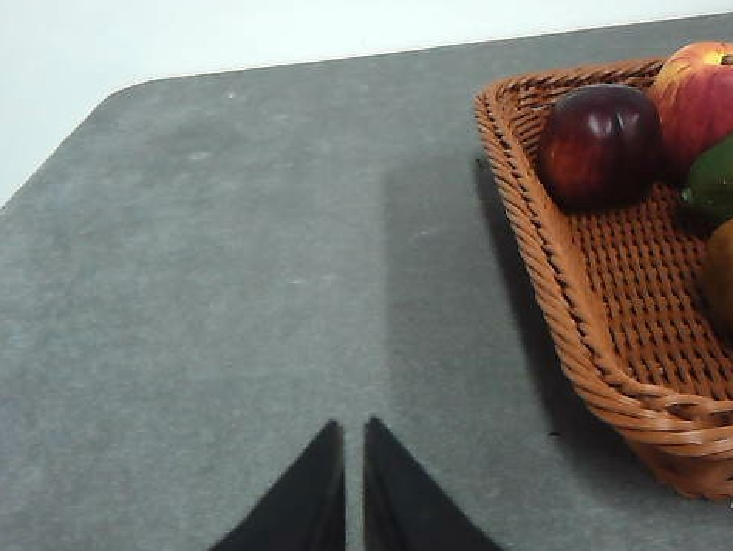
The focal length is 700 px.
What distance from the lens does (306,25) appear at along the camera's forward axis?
69.0 cm

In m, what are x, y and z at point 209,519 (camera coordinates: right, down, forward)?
(-0.057, 0.088, 0.254)

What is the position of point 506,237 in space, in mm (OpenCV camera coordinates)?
(78, -21, 391)

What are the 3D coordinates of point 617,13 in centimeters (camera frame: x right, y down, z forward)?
(24.4, -25.5, 68.8)

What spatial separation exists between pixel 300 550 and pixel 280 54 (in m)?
0.68

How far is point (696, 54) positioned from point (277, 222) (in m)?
0.25

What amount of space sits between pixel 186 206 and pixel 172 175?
6.0cm

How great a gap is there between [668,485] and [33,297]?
0.33 meters

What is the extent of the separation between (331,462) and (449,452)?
0.17 metres

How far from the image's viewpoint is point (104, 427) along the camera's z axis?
29.9 centimetres

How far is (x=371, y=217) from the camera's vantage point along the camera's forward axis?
42.8 cm

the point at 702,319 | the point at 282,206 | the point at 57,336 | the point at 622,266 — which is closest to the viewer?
the point at 702,319

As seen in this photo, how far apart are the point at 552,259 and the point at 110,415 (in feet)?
0.65

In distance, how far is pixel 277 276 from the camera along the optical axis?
38.5cm

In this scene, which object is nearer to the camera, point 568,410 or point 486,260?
point 568,410

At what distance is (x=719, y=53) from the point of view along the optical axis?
1.188 feet

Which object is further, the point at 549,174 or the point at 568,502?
the point at 549,174

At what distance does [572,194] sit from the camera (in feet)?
1.21

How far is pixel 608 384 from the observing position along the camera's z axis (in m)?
0.21

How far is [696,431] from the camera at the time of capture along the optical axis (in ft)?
0.63

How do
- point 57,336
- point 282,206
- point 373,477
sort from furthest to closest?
point 282,206
point 57,336
point 373,477

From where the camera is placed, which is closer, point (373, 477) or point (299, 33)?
point (373, 477)

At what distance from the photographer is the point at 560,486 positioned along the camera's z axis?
0.819 ft
